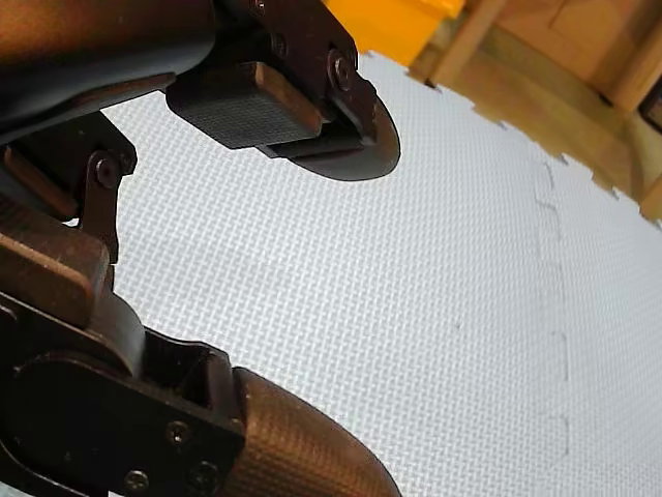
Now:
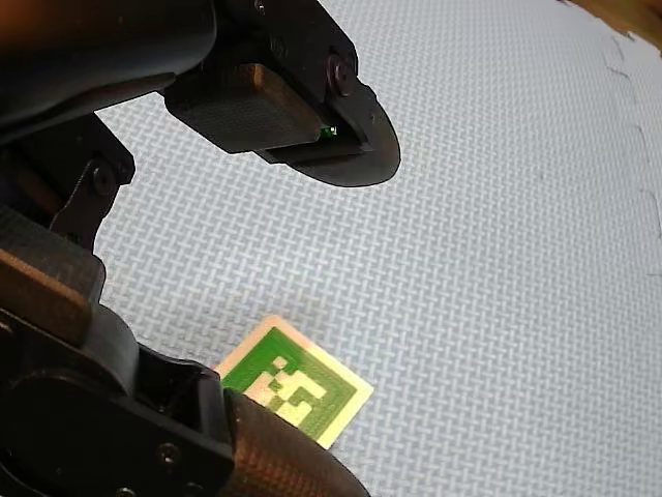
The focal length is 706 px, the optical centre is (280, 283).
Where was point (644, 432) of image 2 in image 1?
out of view
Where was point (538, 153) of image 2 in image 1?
[458, 296]
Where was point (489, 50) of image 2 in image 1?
[422, 184]
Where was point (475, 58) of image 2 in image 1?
[407, 194]
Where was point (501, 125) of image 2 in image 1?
[425, 268]
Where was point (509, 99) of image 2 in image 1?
[436, 239]
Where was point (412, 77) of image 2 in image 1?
[346, 218]
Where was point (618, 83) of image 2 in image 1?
[544, 211]
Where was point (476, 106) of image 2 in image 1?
[404, 248]
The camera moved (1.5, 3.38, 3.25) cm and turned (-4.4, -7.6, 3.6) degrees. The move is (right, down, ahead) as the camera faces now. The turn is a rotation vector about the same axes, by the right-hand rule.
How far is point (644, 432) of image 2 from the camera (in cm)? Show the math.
In image 1: out of view, so can't triangulate
Estimated depth ≈ 22.2 cm
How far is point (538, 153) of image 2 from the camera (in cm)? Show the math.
In image 1: (458, 296)
Lens distortion: too large to triangulate
Estimated depth ≈ 30.4 cm
